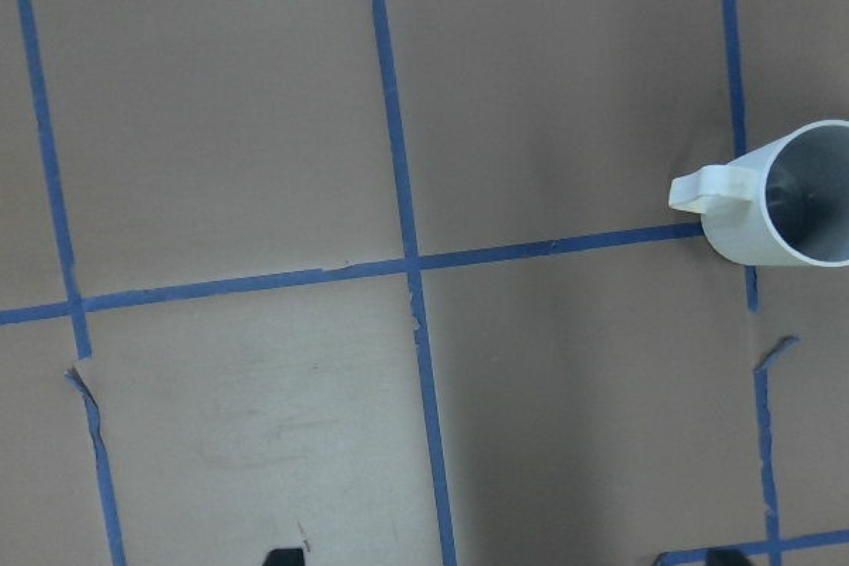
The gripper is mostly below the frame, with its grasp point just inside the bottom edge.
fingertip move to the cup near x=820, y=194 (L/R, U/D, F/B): 233 millimeters to the right, 116 millimeters up and 294 millimeters forward
